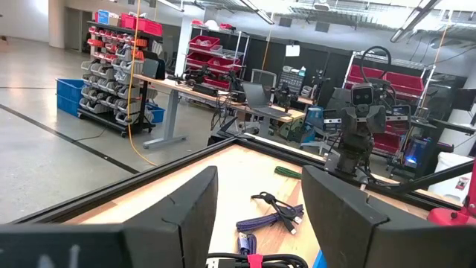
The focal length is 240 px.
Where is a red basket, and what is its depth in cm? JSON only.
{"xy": [213, 40], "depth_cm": 509.3}
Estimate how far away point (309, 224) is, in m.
0.464
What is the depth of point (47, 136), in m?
2.560
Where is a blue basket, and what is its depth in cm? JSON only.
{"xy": [68, 86], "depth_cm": 334.0}
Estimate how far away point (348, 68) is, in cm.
440.2
